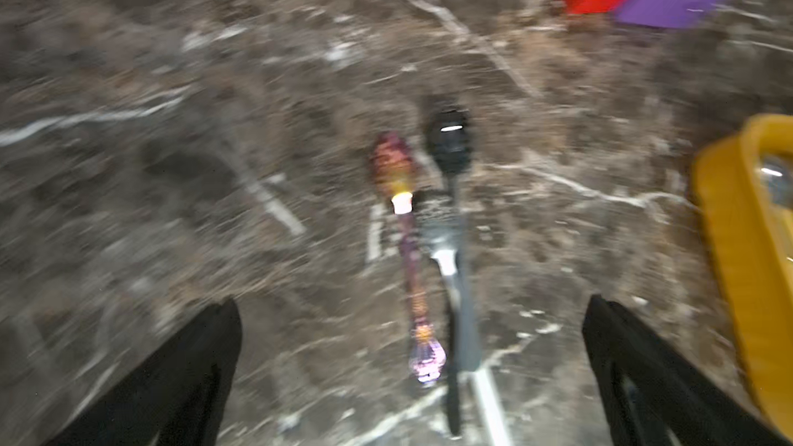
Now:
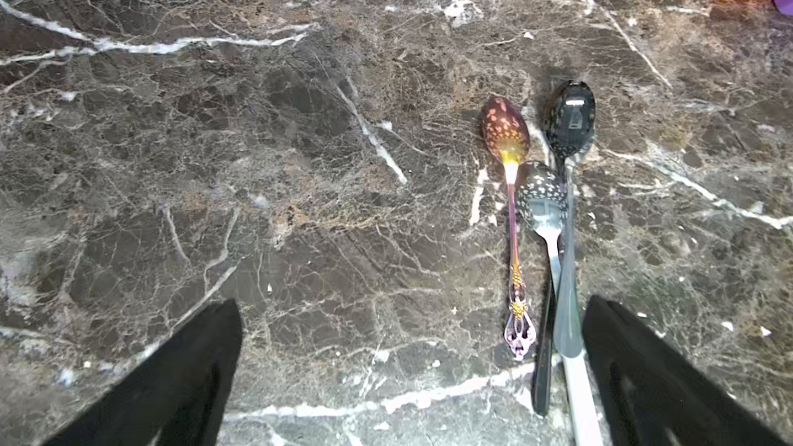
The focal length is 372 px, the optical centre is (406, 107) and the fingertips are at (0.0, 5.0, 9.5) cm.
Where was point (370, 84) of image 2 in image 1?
[255, 139]
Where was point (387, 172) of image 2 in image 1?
[280, 226]
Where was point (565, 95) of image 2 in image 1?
[440, 123]
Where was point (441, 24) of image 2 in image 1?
[323, 69]
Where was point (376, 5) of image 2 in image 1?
[255, 59]
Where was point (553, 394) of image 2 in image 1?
[465, 412]
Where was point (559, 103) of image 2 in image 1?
[437, 130]
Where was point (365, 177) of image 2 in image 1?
[256, 236]
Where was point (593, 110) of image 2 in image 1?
[470, 131]
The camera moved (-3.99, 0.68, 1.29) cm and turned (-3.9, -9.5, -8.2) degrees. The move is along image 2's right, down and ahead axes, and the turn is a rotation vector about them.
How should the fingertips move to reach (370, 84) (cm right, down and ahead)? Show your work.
In image 1: (255, 139)
Lens distortion: small
Corrected for the turn = (255, 139) rotated by (3.9, 9.5, 8.2) degrees = (322, 96)
Disparity in x = 322 − 370 = -48 px
Pixels from centre = 322 − 406 = -84 px
Depth = (focal length × move right − pixels from centre × move ahead) ÷ disparity = (372 × (-3.99) − (-84) × 1.29) ÷ (-48) = (-1484.28 − (-108.36)) ÷ (-48) = -1375.92 ÷ (-48) = 28.7 cm
Right of the camera ≈ -2.7 cm
Down from the camera ≈ -1.6 cm
Offset = (right, down, depth) − fingertips = (-2.7, -1.6, 28.7) − (0.0, 5.0, 9.5) = (-2.7, -6.6, 19.2) cm
Would the fingertips close on that exact spot? no
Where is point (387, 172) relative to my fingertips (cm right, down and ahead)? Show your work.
In image 1: (280, 226)
Lens distortion: small
Corrected for the turn = (280, 226) rotated by (3.9, 9.5, 8.2) degrees = (334, 181)
Disparity in x = 334 − 387 = -53 px
Pixels from centre = 334 − 406 = -72 px
Depth = (focal length × move right − pixels from centre × move ahead) ÷ disparity = (372 × (-3.99) − (-72) × 1.29) ÷ (-53) = (-1484.28 − (-92.88)) ÷ (-53) = -1391.4 ÷ (-53) = 26.3 cm
Right of the camera ≈ -1.3 cm
Down from the camera ≈ 4.3 cm
Offset = (right, down, depth) − fingertips = (-1.3, 4.3, 26.3) − (0.0, 5.0, 9.5) = (-1.3, -0.7, 16.8) cm
Would the fingertips close on that exact spot? no
